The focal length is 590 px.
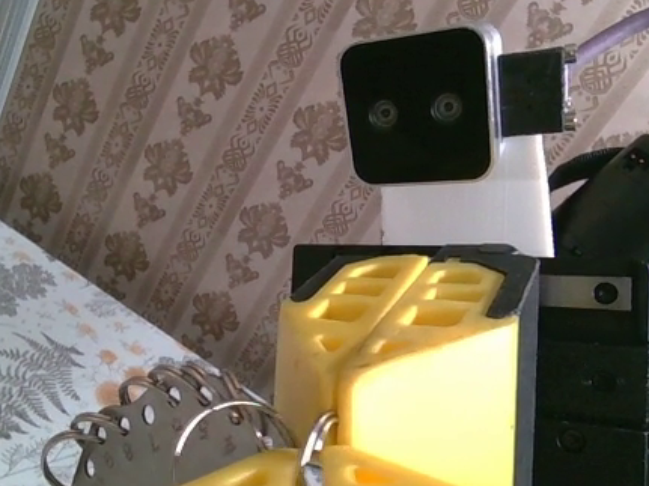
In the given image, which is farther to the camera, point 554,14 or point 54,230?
point 54,230

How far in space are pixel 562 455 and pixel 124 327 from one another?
59.2cm

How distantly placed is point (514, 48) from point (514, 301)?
0.541 metres

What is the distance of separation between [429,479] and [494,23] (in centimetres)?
59.4

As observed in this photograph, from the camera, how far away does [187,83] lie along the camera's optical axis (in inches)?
26.67

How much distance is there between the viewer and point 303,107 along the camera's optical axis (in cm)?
65.5

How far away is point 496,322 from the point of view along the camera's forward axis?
109 mm

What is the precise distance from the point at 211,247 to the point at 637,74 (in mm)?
494

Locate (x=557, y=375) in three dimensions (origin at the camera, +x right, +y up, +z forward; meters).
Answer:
(0.062, -0.035, 0.157)

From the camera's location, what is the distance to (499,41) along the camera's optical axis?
165 millimetres

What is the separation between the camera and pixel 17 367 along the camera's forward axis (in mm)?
534

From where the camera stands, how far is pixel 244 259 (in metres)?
0.717

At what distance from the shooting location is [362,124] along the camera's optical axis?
170mm

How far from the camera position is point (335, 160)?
0.661 metres

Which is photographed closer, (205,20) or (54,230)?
(205,20)

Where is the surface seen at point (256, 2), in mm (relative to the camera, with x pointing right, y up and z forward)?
(-74, 260, 636)

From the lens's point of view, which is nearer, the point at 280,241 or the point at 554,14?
the point at 554,14
